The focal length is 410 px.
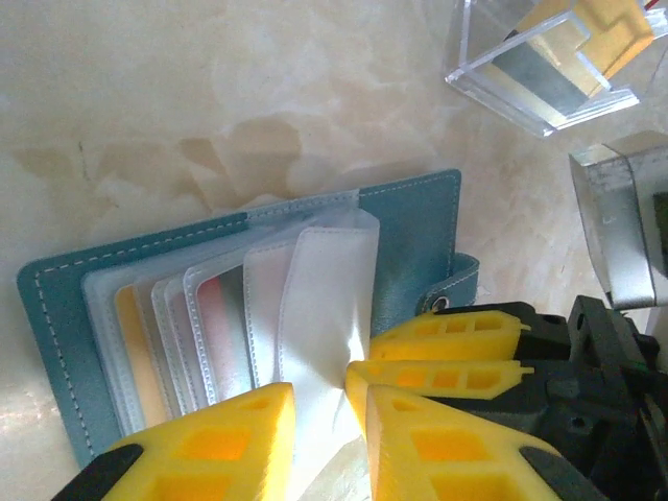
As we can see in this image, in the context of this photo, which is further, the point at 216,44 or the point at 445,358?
the point at 445,358

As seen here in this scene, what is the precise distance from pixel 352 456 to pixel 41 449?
0.128 meters

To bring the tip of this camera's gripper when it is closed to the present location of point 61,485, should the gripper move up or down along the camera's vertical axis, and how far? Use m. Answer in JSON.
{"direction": "down", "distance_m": 0.028}

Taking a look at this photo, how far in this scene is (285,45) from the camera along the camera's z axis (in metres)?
0.124

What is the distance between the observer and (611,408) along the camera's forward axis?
105mm

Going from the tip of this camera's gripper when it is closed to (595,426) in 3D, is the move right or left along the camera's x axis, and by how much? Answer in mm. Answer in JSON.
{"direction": "right", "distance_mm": 69}

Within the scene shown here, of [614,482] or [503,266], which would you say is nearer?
[614,482]

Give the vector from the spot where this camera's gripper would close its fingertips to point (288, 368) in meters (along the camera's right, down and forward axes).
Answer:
(-0.014, 0.004, 0.044)

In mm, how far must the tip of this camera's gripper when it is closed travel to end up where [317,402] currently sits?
59

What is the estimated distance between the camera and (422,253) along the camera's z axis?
0.601ft

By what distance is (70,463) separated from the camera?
109mm

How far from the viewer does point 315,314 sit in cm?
14.0

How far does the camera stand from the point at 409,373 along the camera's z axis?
0.139 meters

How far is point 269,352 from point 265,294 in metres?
0.020

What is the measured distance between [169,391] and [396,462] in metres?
0.079

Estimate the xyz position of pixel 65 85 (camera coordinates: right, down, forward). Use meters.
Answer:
(-0.059, -0.038, 0.092)

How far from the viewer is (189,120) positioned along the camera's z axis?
0.111 metres

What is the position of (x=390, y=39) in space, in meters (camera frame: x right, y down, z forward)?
(0.024, -0.079, 0.150)

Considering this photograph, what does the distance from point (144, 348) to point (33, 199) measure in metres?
0.045

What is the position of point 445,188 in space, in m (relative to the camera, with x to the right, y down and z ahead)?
(0.053, -0.029, 0.183)

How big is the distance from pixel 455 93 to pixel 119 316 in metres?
0.160

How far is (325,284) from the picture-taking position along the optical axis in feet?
0.460

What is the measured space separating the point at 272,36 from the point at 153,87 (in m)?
0.040

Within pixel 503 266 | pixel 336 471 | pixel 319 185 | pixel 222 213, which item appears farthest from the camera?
pixel 503 266

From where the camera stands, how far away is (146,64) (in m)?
0.101

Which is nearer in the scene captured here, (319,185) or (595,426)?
(595,426)

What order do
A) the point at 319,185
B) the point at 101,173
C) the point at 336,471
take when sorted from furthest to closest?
the point at 336,471 → the point at 319,185 → the point at 101,173
